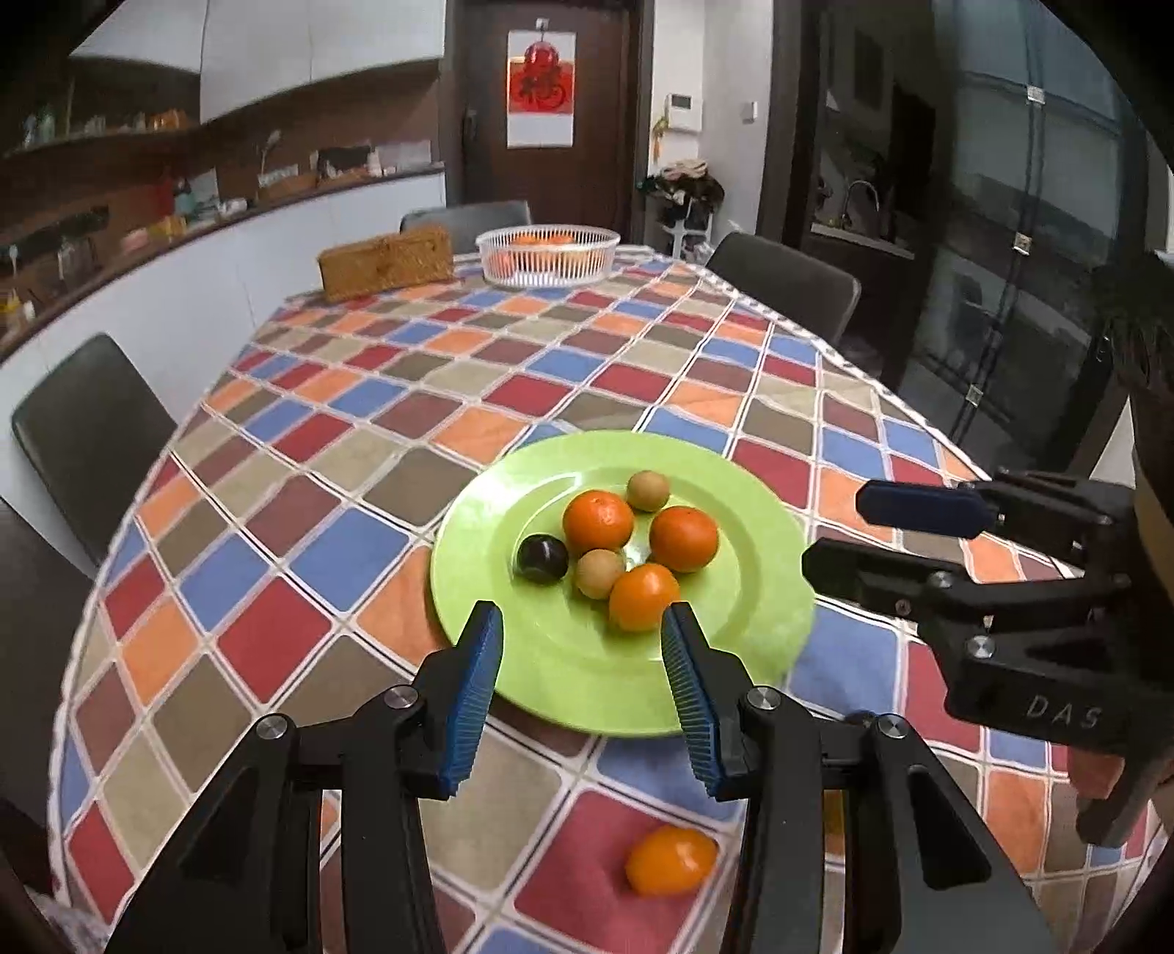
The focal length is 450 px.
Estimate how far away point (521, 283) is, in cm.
69.8
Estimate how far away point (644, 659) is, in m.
0.212
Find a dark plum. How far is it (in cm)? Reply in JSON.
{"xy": [542, 558], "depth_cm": 23.5}
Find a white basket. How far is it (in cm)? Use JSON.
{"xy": [547, 253], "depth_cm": 68.1}
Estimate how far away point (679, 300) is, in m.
0.662
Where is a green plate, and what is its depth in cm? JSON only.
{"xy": [755, 607], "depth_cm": 22.5}
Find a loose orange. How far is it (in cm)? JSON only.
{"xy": [671, 858], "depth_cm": 12.4}
